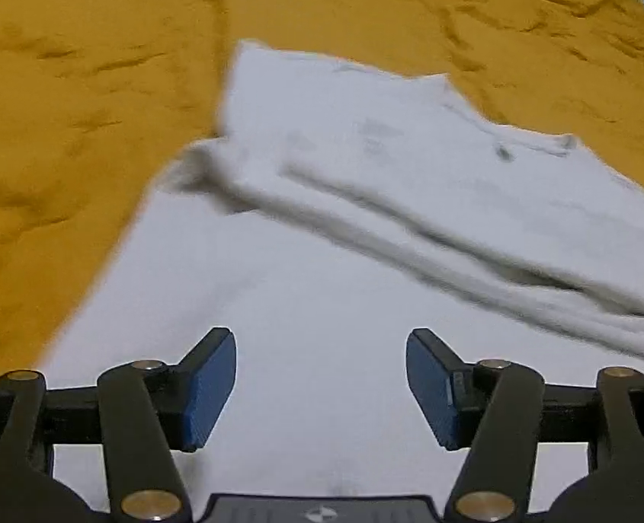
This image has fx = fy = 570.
Query: From the camera, how far is the white shirt at (440, 177)?
[A] 419 millimetres [B] 746 millimetres [C] 1328 millimetres [D] 2365 millimetres
Result: [A] 419 millimetres
Query: From the camera, how far is the spot at pixel (539, 33)?
[A] 2055 millimetres [B] 985 millimetres
Result: [B] 985 millimetres
Query: From the camera, how far is the spot at pixel (121, 5)?
[A] 461 millimetres [B] 758 millimetres [C] 2047 millimetres [D] 1246 millimetres
Result: [A] 461 millimetres
Query: From the camera, how far is the spot at pixel (120, 456)?
[A] 488 millimetres [B] 137 millimetres [C] 259 millimetres [D] 73 millimetres
Result: [D] 73 millimetres
Query: From the camera, how far is the spot at pixel (19, 208)?
[A] 124 millimetres [B] 242 millimetres
Result: [B] 242 millimetres
Query: From the camera, how far is the spot at pixel (172, 52)?
[A] 434 millimetres [B] 217 millimetres [C] 869 millimetres [D] 1740 millimetres
Result: [A] 434 millimetres
